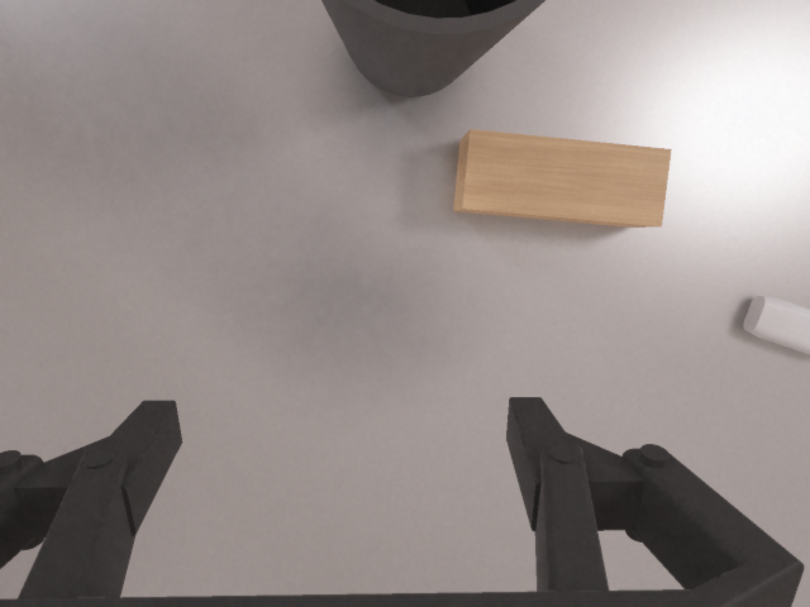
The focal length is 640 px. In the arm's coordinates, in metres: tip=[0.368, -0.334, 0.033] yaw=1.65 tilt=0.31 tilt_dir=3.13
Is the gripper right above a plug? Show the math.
Plug: at (780, 323)
Going straight down, the gripper lands at: (357, 334)
Error right in the picture ≈ 0.158 m
Error up in the picture ≈ 0.005 m
Picture right, in the arm's axes = (cos(yaw), sin(yaw)) = (cos(1.65), sin(1.65)) = (-0.079, 0.997)
Picture up, in the arm's axes = (-sin(yaw), cos(yaw)) = (-0.997, -0.079)
Move = error right × picture right + error up × picture up = 0.158 × (-0.079, 0.997) + 0.005 × (-0.997, -0.079) = (-0.017, 0.157) m
Target = tip + move = (0.368, -0.334) + (-0.017, 0.157) = (0.351, -0.177) m
Distance to move = √((-0.017)² + 0.157²) = 0.158 m
Lined up (within 0.02 m)? 0.158 ≥ 0.02, so no
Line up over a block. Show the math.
Block: at (561, 180)
Going straight down, the gripper lands at: (357, 334)
Error right in the picture ≈ 0.070 m
Error up in the picture ≈ 0.056 m
Picture right, in the arm's axes = (cos(yaw), sin(yaw)) = (cos(1.65), sin(1.65)) = (-0.079, 0.997)
Picture up, in the arm's axes = (-sin(yaw), cos(yaw)) = (-0.997, -0.079)
Move = error right × picture right + error up × picture up = 0.070 × (-0.079, 0.997) + 0.056 × (-0.997, -0.079) = (-0.061, 0.065) m
Target = tip + move = (0.368, -0.334) + (-0.061, 0.065) = (0.307, -0.269) m
Distance to move = √((-0.061)² + 0.065²) = 0.089 m
Lined up already (within 0.02 m)? 0.089 ≥ 0.02, so no
